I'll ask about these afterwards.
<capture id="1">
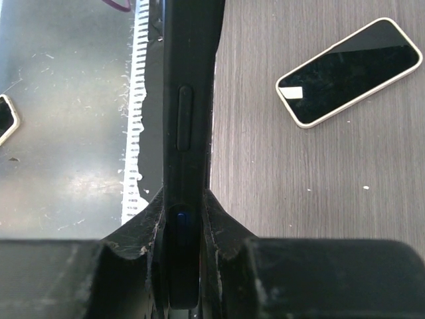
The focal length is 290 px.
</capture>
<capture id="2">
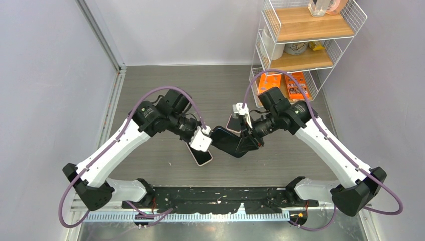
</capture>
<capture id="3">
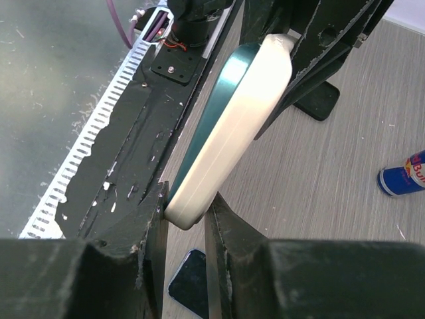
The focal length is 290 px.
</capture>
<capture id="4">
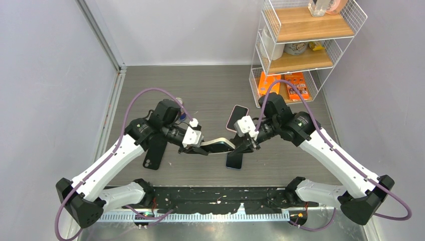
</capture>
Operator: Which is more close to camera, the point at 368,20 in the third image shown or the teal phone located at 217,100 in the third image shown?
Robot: the teal phone located at 217,100 in the third image shown
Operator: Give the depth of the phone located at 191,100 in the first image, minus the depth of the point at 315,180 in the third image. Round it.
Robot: -39 centimetres
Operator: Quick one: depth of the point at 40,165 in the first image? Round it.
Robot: 49 centimetres
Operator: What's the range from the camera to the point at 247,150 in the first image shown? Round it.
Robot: 39 centimetres
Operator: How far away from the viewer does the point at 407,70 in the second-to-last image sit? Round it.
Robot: 58 centimetres
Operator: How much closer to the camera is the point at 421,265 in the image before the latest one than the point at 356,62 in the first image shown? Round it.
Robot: 32 centimetres
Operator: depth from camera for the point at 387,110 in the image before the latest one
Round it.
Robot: 54 centimetres
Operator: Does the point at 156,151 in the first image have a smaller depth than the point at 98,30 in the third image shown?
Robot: yep
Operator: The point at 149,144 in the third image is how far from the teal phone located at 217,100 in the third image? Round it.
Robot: 35 centimetres
